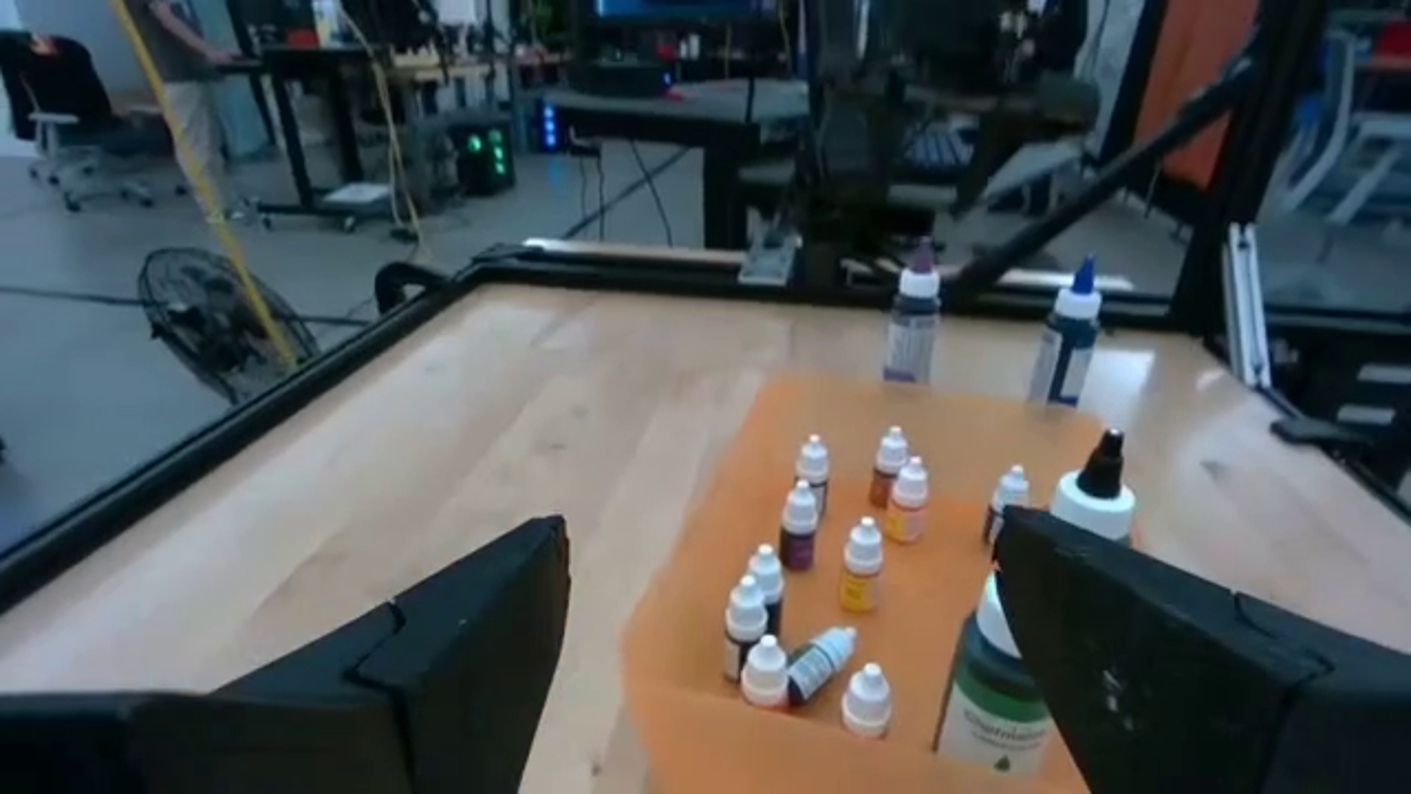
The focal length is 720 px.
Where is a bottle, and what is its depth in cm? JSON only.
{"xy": [1070, 329], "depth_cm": 49.6}
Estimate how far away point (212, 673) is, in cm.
31.2
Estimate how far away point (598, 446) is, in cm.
48.5
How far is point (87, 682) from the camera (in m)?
0.307
